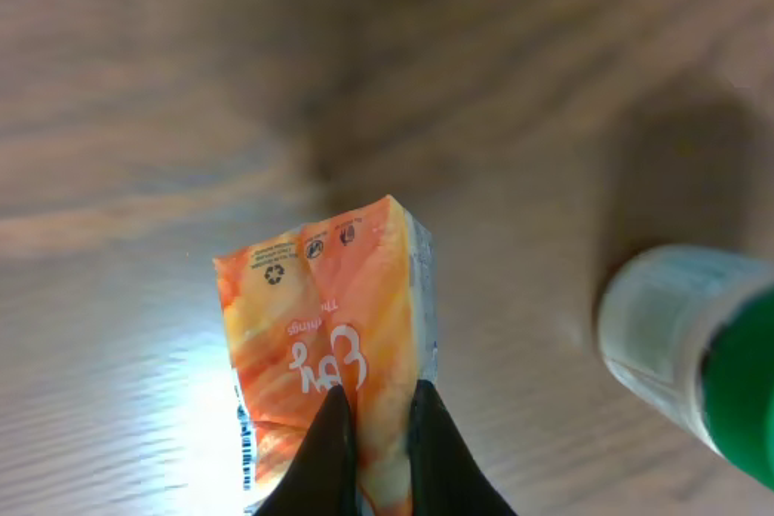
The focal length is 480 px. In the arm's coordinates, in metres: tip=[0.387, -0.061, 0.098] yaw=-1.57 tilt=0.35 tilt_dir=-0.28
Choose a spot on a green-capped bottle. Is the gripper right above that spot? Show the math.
Green-capped bottle: at (734, 372)
Spot straight below the gripper: (372, 426)
Offset right in the image ≈ 0.113 m
Offset up in the image ≈ -0.005 m (measured parallel to the ground, though from here the point appears above the landing spot)
Image right, in the arm's axes = (cos(yaw), sin(yaw)) = (cos(-1.57), sin(-1.57)) = (0.001, -1.000)
Image up, in the arm's axes = (-sin(yaw), cos(yaw)) = (1.000, 0.001)
Move = offset right · image right + offset up · image up = 0.113 · (0.001, -1.000) + (-0.005) · (1.000, 0.001) = (-0.005, -0.113) m
Target = tip + move = (0.387, -0.061) + (-0.005, -0.113) = (0.382, -0.174) m
Distance to move = √((-0.005)² + (-0.113)²) = 0.113 m
Lined up (within 0.02 m)? 0.113 ≥ 0.02, so no
